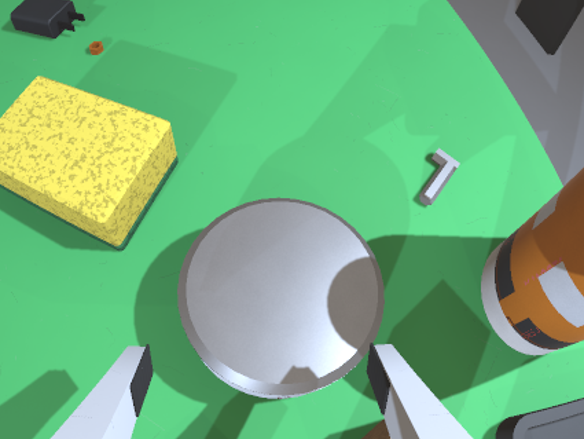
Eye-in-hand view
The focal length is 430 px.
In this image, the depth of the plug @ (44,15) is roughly 255 mm.
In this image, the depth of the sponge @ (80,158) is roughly 185 mm.
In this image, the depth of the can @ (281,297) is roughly 167 mm.
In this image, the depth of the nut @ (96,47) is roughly 267 mm.
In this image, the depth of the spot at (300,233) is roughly 180 mm.
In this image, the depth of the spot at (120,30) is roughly 277 mm.
